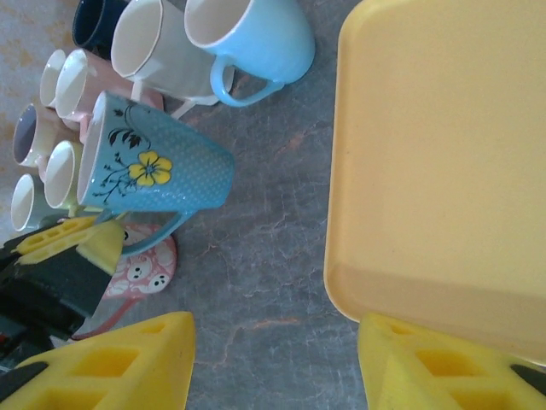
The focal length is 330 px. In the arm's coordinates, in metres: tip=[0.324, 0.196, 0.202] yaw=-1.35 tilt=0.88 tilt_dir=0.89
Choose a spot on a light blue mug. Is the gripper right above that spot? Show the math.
Light blue mug: at (262, 38)
Spot straight below the gripper: (432, 291)
Error right in the image ≈ -0.089 m
Error up in the image ≈ 0.194 m
Image right, in the arm's axes = (cos(yaw), sin(yaw)) = (cos(-1.35), sin(-1.35)) = (0.219, -0.976)
Image up, in the arm's axes = (-sin(yaw), cos(yaw)) = (0.976, 0.219)
Move = error right · image right + error up · image up = -0.089 · (0.219, -0.976) + 0.194 · (0.976, 0.219) = (0.170, 0.129) m
Target = tip + move = (0.324, 0.196) + (0.170, 0.129) = (0.494, 0.325) m
Distance to move = √(0.170² + 0.129²) = 0.213 m
Lined up (within 0.02 m)? 0.213 ≥ 0.02, so no
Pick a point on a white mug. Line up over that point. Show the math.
White mug: at (154, 55)
Spot straight below the gripper: (432, 291)
Error right in the image ≈ -0.188 m
Error up in the image ≈ 0.204 m
Image right, in the arm's axes = (cos(yaw), sin(yaw)) = (cos(-1.35), sin(-1.35)) = (0.219, -0.976)
Image up, in the arm's axes = (-sin(yaw), cos(yaw)) = (0.976, 0.219)
Move = error right · image right + error up · image up = -0.188 · (0.219, -0.976) + 0.204 · (0.976, 0.219) = (0.158, 0.228) m
Target = tip + move = (0.324, 0.196) + (0.158, 0.228) = (0.482, 0.424) m
Distance to move = √(0.158² + 0.228²) = 0.277 m
Lined up before the move (within 0.02 m)? 0.277 ≥ 0.02, so no
